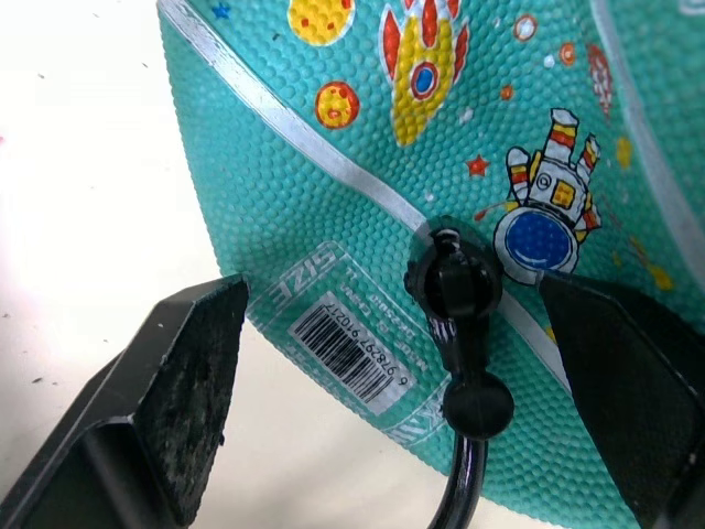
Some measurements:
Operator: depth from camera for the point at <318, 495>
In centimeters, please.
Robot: I'd estimate 16.5 cm.
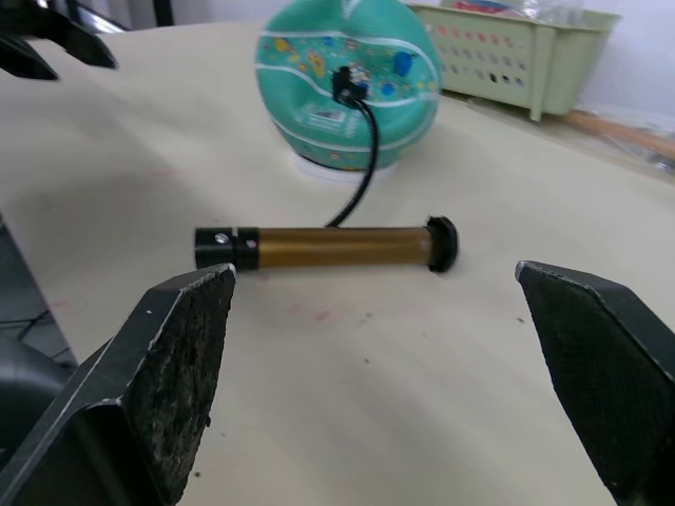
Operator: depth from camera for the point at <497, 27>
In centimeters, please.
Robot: I'd estimate 51.0 cm.
